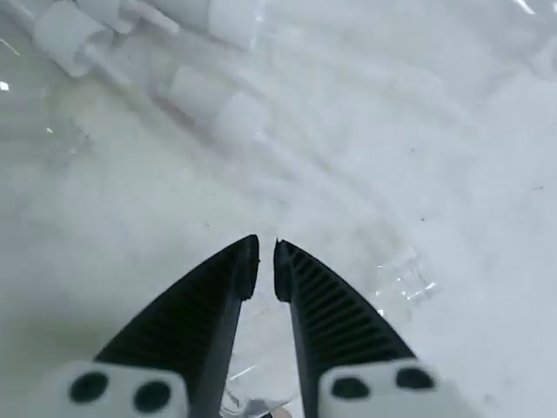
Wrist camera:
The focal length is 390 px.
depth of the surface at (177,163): 19.1cm
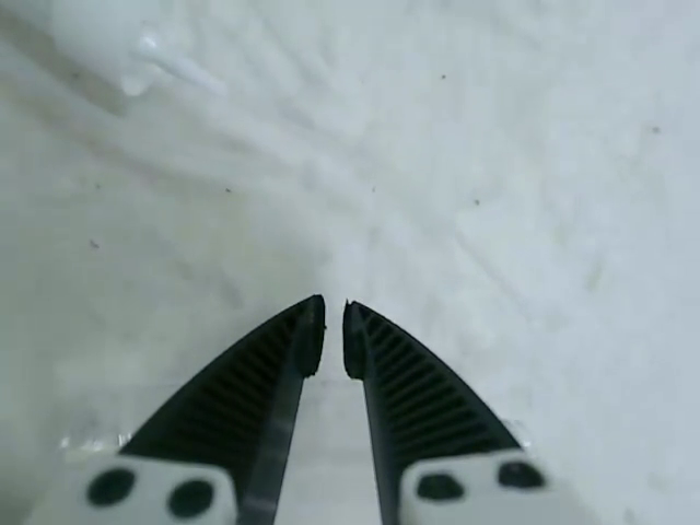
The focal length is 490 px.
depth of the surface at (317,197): 16.0cm
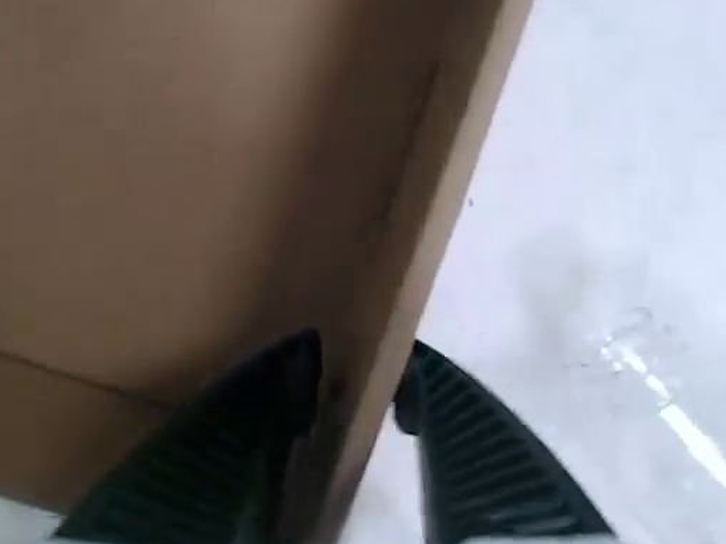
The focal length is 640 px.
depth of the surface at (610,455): 17.4cm
